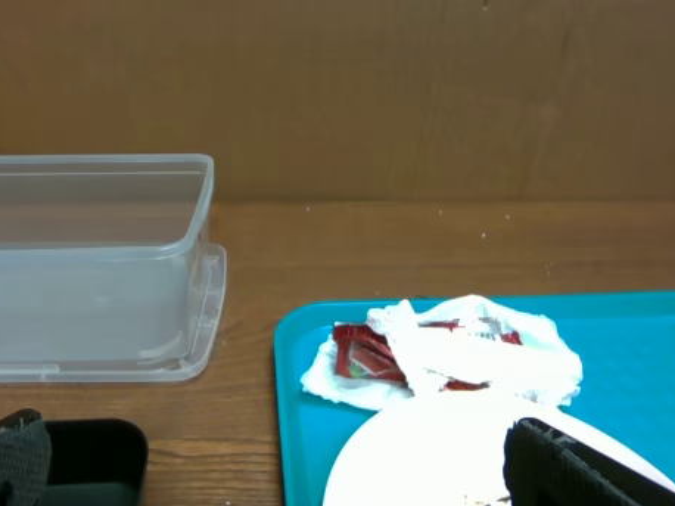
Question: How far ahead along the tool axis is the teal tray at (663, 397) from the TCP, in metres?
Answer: Roughly 0.180 metres ahead of the tips.

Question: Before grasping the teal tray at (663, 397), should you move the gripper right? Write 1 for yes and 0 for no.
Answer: 1

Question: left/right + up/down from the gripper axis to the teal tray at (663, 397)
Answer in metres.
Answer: It's 0.261 metres right and 0.149 metres down in the gripper's frame.

